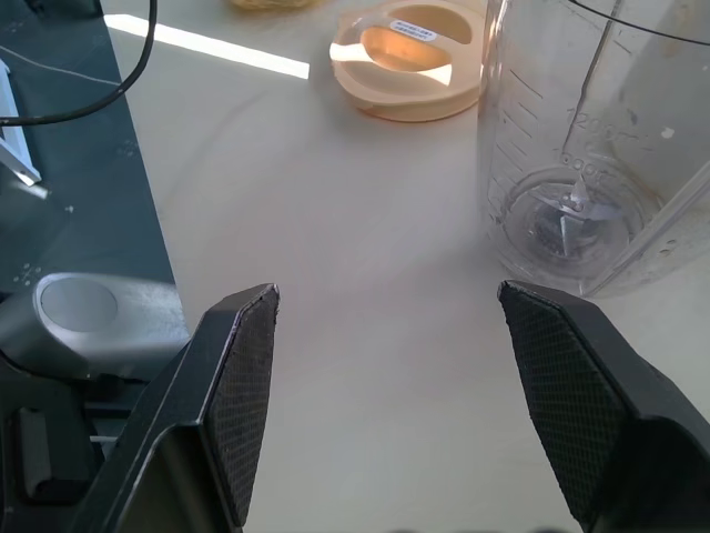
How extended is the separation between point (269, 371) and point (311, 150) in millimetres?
240

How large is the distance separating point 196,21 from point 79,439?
367 millimetres

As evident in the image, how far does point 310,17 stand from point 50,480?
0.398 metres

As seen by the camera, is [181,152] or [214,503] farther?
[181,152]

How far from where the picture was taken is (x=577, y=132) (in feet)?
0.467

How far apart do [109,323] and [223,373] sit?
344mm

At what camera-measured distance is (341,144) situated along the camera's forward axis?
30.6 centimetres

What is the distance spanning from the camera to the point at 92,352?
0.341 meters

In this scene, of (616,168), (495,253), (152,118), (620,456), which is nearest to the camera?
(620,456)

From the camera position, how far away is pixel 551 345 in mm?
77

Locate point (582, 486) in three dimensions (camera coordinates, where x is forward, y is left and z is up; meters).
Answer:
(0.068, -0.037, -0.034)

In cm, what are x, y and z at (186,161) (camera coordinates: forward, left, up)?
(32.0, 11.8, 7.7)

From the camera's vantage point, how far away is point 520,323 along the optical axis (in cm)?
9.2

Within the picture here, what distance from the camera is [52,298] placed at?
1.093 ft

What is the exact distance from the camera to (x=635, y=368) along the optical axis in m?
0.063

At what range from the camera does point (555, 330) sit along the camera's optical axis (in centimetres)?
7.5

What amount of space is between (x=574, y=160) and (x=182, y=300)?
0.219m

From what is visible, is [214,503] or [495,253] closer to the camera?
[214,503]

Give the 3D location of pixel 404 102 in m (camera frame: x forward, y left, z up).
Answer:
(0.292, -0.037, 0.109)

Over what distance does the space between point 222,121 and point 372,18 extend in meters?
0.139

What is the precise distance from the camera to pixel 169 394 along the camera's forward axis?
61 millimetres

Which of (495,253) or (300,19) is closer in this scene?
(495,253)

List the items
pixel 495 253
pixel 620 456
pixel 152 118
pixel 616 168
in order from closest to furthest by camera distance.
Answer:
1. pixel 620 456
2. pixel 616 168
3. pixel 495 253
4. pixel 152 118
